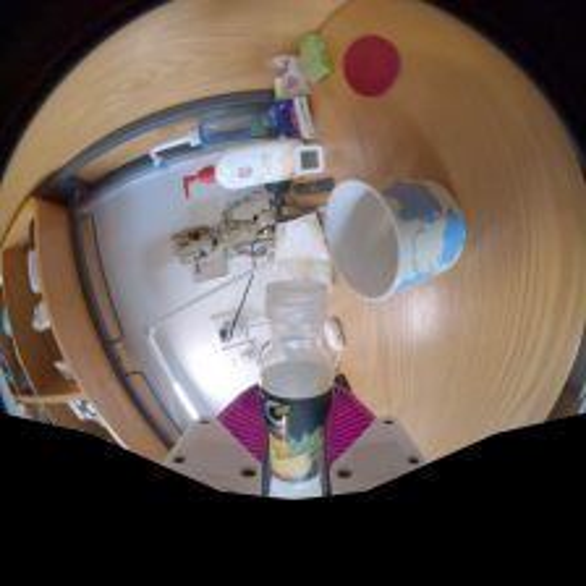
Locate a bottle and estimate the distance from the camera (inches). 302,367, 4.2 inches
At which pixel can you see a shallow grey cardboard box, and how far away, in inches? Not in frame.
